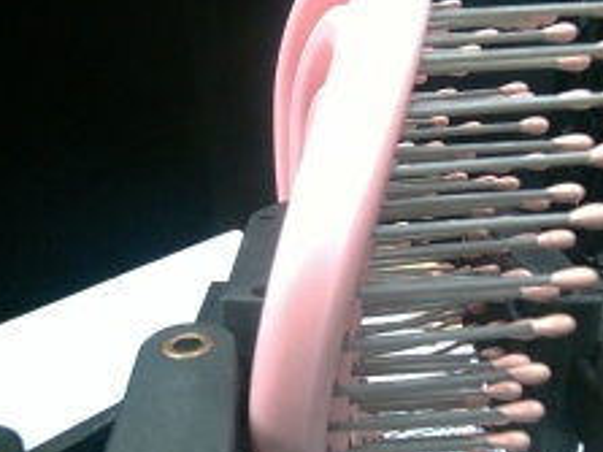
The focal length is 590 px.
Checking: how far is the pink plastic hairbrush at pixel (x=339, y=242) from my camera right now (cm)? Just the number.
6

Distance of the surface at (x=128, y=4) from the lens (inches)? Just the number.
42

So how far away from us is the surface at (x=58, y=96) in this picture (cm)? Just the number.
103

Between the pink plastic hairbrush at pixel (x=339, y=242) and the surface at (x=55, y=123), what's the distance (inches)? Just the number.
43

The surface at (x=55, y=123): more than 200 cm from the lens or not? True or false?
false

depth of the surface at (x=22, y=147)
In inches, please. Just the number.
40

